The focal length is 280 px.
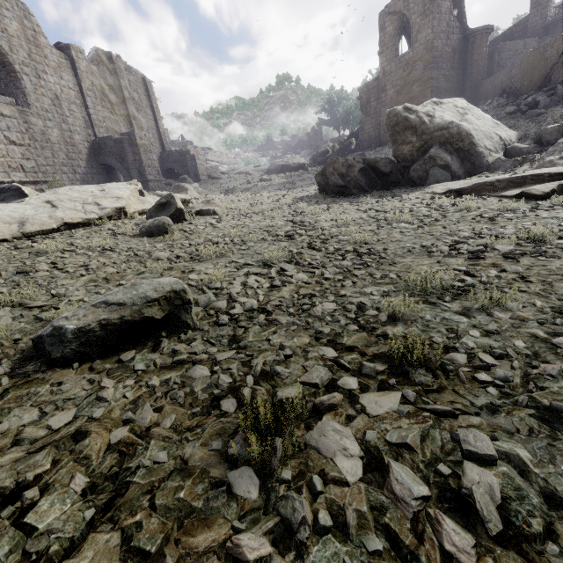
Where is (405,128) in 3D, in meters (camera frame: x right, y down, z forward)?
(5.21, -6.43, 11.87)

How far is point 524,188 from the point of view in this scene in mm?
6805

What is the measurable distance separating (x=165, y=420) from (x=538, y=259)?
4.21m

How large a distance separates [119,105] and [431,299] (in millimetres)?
27774

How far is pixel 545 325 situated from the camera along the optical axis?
6.86 feet

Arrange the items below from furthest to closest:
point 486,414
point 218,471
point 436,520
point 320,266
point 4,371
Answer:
1. point 320,266
2. point 4,371
3. point 486,414
4. point 218,471
5. point 436,520

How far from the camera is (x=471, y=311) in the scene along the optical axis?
240 centimetres

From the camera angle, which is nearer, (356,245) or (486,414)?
(486,414)

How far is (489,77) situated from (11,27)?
103 feet

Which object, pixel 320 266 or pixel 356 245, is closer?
pixel 320 266

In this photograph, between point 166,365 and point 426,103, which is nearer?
point 166,365

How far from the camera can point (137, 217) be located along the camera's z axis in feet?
29.9

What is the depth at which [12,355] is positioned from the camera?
7.43 feet

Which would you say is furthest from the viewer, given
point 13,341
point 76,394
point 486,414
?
point 13,341

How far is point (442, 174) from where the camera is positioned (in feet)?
37.0

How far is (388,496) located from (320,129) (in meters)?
62.3

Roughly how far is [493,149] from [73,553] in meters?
16.2

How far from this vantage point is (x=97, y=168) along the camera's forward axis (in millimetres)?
19188

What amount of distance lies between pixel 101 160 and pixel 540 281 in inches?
928

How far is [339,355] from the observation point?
2008 mm

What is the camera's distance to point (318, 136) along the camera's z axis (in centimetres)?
5638

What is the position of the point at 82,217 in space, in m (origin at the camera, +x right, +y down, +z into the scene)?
(-5.20, -1.66, 7.35)

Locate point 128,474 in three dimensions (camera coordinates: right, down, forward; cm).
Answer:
(-70, 89, 129)
